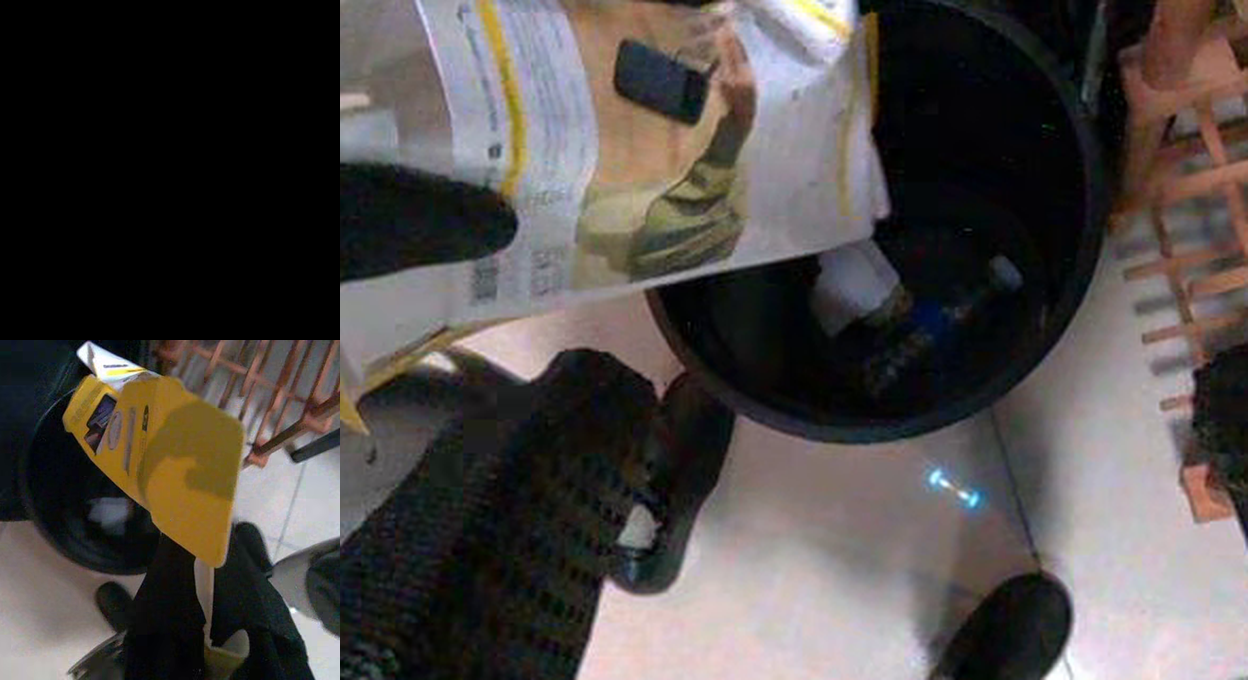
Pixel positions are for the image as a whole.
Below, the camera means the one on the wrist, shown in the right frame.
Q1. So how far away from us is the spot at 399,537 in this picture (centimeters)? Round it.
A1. Depth: 7 centimeters.

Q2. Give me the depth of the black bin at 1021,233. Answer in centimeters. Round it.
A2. Looks like 62 centimeters.

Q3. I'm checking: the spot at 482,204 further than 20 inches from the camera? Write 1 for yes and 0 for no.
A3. 0

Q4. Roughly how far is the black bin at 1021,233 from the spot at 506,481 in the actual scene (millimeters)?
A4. I get 589 millimeters.

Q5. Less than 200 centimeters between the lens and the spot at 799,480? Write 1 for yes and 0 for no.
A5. 1

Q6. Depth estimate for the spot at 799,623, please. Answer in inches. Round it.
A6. It's 27 inches away.

